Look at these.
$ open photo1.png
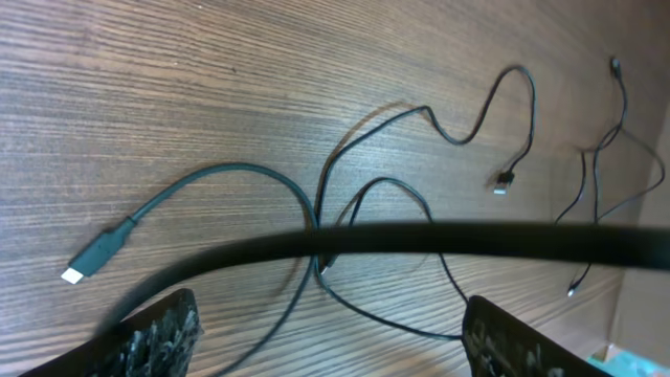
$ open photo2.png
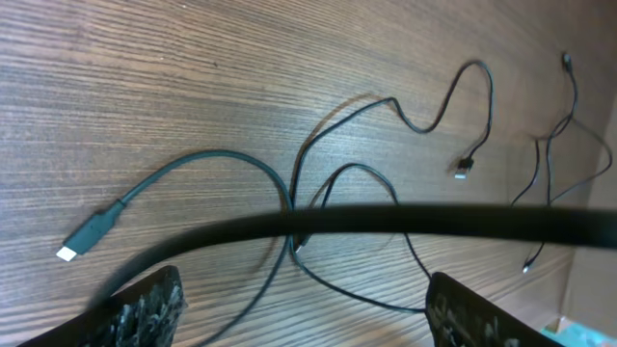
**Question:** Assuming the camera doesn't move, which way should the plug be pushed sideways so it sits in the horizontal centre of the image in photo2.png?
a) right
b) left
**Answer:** a

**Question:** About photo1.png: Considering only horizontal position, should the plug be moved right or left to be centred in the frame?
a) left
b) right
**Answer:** b

